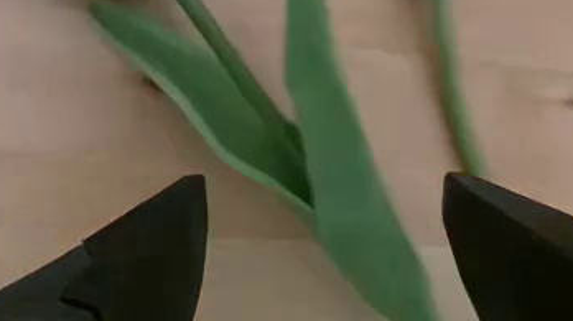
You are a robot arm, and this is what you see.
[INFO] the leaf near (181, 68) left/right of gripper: Left
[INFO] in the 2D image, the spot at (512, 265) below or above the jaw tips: Below
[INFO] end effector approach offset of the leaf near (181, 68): 2.1 cm
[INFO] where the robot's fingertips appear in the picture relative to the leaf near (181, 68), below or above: Below
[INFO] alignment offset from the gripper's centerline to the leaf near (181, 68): 3.1 cm left; 2.2 cm up
